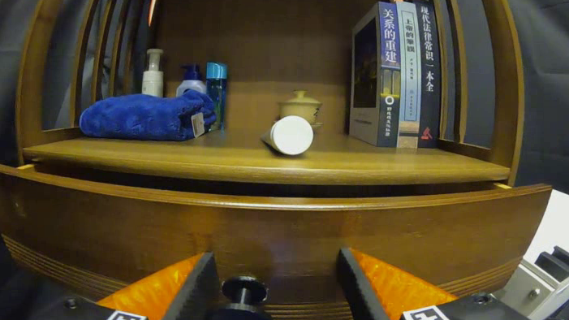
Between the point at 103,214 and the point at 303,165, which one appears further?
the point at 303,165

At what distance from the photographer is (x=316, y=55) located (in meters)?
0.52

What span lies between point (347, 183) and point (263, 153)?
0.315ft

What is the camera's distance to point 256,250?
5.83 inches

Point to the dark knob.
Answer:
[242,308]

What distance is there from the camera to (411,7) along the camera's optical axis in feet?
1.00

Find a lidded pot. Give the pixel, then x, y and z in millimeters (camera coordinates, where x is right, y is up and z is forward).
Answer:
(301, 105), at (29, 105, 444)

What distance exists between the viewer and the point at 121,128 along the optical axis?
29.6 cm

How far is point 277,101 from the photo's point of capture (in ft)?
1.77

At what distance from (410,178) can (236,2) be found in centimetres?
54.5

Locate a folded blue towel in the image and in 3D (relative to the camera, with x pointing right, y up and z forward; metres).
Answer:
[146,115], at (-0.171, 0.062, 0.295)

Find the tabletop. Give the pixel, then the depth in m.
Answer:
[239,161], 0.220 m

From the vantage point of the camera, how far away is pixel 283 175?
0.20m

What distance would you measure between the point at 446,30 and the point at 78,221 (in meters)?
0.51

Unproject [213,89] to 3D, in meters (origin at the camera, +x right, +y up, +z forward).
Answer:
(-0.134, 0.152, 0.476)

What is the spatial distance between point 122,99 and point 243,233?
324 millimetres

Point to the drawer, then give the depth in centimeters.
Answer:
(117,230), 14.4 centimeters

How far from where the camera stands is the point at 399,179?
0.20 metres

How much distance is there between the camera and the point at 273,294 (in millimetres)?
153

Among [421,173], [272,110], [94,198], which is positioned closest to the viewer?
[94,198]

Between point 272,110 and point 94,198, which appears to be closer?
point 94,198

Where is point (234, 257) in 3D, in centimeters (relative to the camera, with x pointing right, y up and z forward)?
(-2.9, -6.7, 14.8)
